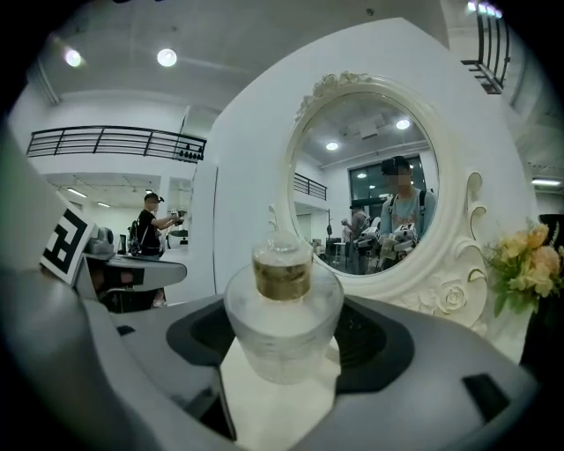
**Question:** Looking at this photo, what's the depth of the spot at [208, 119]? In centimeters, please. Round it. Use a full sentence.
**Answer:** In this image, the depth of the spot at [208, 119] is roughly 343 cm.

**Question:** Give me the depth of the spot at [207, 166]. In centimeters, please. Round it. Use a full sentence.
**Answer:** The depth of the spot at [207, 166] is 140 cm.

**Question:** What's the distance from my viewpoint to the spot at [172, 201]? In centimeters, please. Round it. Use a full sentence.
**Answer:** In this image, the depth of the spot at [172, 201] is roughly 287 cm.

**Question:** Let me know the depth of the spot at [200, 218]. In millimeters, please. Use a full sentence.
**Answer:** The estimated depth of the spot at [200, 218] from the camera is 1380 mm.

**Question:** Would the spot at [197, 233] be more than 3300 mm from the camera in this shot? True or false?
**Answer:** False.

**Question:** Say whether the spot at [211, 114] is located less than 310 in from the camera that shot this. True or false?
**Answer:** True.

